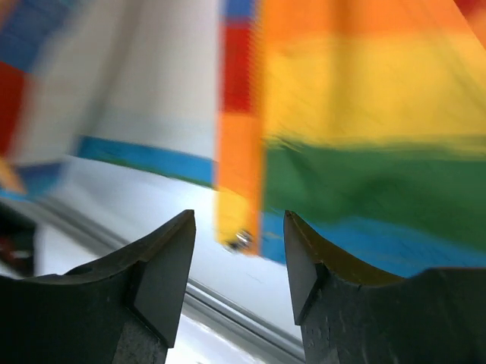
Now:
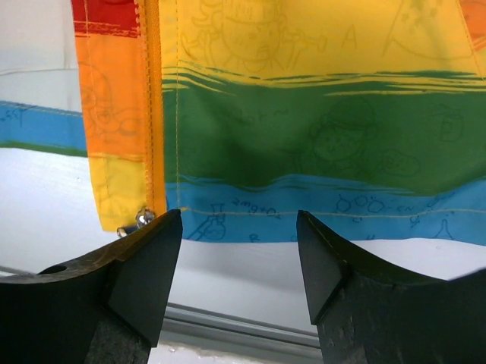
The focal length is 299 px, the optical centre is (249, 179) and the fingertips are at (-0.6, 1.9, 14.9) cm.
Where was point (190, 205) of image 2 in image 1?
[274, 230]
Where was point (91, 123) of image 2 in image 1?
[221, 169]
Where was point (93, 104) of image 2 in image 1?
[223, 157]
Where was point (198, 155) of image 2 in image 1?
[283, 194]
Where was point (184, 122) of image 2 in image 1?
[275, 171]
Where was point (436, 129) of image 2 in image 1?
out of view
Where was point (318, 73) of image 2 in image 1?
[375, 137]
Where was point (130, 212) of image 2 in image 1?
[232, 230]
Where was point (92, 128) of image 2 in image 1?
[221, 172]
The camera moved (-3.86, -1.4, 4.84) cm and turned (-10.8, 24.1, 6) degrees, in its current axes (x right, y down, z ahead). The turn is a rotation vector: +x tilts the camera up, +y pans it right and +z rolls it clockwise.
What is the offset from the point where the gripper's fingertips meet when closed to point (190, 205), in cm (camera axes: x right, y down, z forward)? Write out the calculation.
In image 1: (274, 230)
Lens distortion: small
With the camera's turn undone = (274, 230) rotated by (10.8, -24.1, -6) degrees = (147, 177)
Shift in x = 147 - 190 = -43 px
Pixels from centre = 147 - 249 = -102 px
Depth = (focal length × move right - pixels from centre × move ahead) / shift = (299 × (-3.86) - (-102) × 4.84) / (-43) = (-1154.14 - (-493.68)) / (-43) = -660.46 / (-43) = 15.4 cm
Right of the camera = (x - centre x) × depth / focal length = (190 - 249) × 15.4 / 299 = -3.0 cm
Down from the camera = (y - centre y) × depth / focal length = (205 - 179) × 15.4 / 299 = 1.3 cm
Offset = (right, down, depth) - fingertips = (-3.0, 1.3, 15.4) - (-0.6, 1.9, 14.9) = (-2.4, -0.6, 0.5) cm
Between the fingers? maybe
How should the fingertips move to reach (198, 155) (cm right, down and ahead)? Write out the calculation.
In image 1: (283, 194)
Lens distortion: small
With the camera's turn undone = (283, 194) rotated by (10.8, -24.1, -6) degrees = (152, 139)
Shift in x = 152 - 198 = -46 px
Pixels from centre = 152 - 249 = -97 px
Depth = (focal length × move right - pixels from centre × move ahead) / shift = (299 × (-3.86) - (-97) × 4.84) / (-46) = (-1154.14 - (-469.48)) / (-46) = -684.66 / (-46) = 14.9 cm
Right of the camera = (x - centre x) × depth / focal length = (198 - 249) × 14.9 / 299 = -2.5 cm
Down from the camera = (y - centre y) × depth / focal length = (155 - 179) × 14.9 / 299 = -1.2 cm
Offset = (right, down, depth) - fingertips = (-2.5, -1.2, 14.9) - (-0.6, 1.9, 14.9) = (-1.9, -3.1, 0.0) cm
Between the fingers? no
